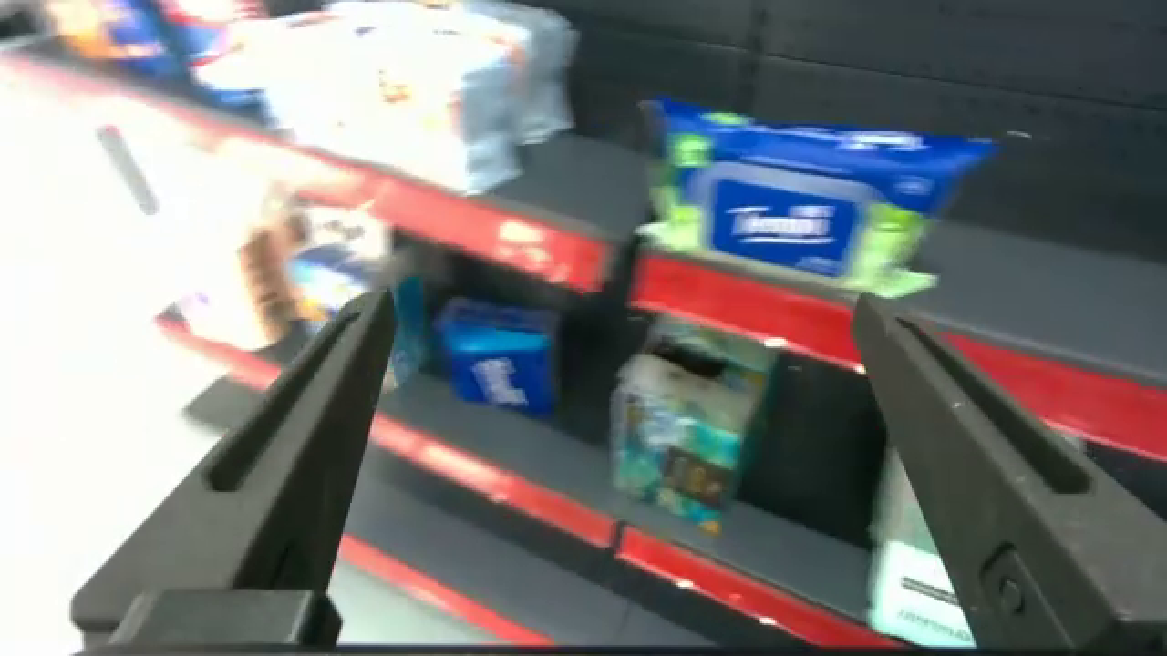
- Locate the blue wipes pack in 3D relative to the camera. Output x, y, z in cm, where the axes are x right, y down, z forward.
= (14.4, -8.5, 37.9)
